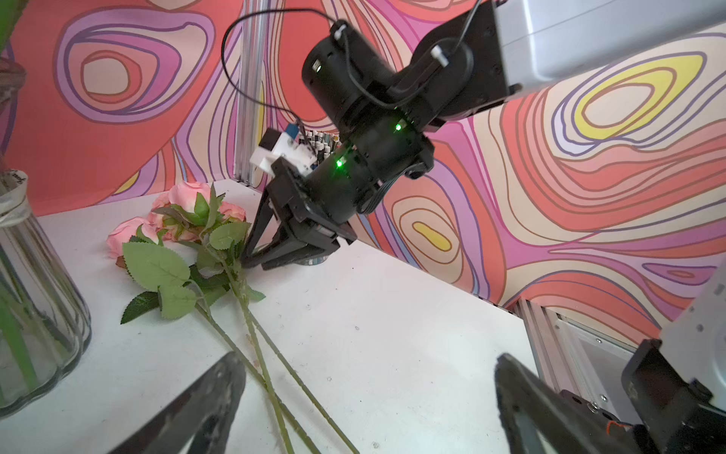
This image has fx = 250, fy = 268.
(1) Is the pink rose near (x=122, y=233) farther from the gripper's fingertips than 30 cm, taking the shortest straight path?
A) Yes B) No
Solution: A)
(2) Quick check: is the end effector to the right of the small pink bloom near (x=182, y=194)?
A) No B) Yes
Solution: B)
